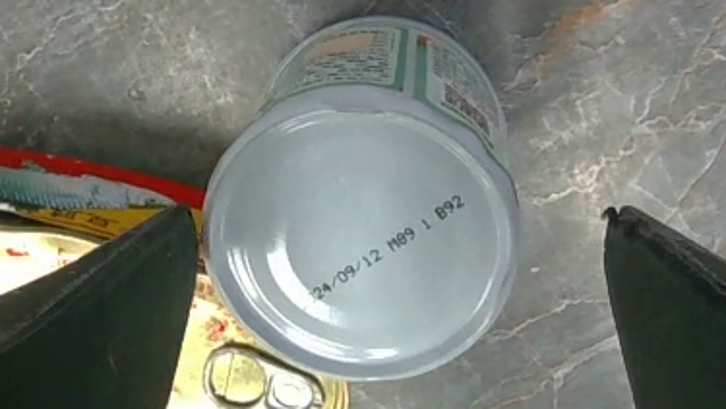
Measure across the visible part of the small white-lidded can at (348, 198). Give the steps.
Physical span ~ 6.1 cm
Endpoints: (208, 198), (515, 198)
Span in the image = 515 - 208 = 307 px
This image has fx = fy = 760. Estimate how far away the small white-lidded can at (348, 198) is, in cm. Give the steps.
Distance = focal length * physical span / span in the image = 760 * 6.1 / 307 = 15.1 cm
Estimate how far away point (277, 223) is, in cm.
15.1
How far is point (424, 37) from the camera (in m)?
0.189
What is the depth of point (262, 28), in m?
0.209
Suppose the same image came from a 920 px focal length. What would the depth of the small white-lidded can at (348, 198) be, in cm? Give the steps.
Distance = focal length * physical span / span in the image = 920 * 6.1 / 307 = 18.3 cm
